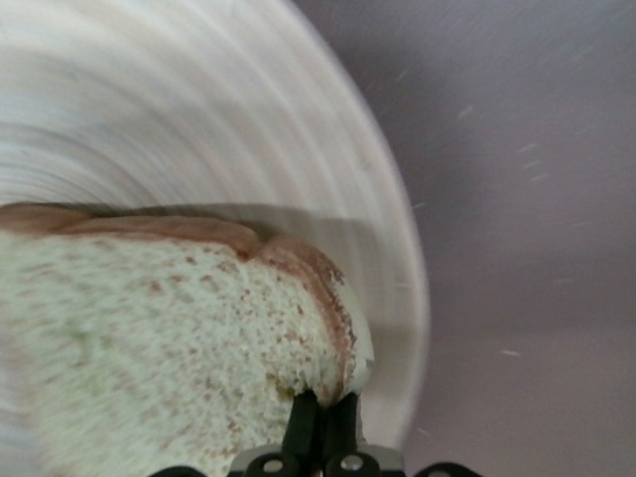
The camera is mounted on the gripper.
From the lens, the plate @ (166,92) is about 17.3 centimetres away.
For the point at (531,310) versus the bread @ (152,335), the deeper object is the point at (531,310).
Of the point at (51,254) and the point at (457,308), the one with the larger depth is the point at (457,308).
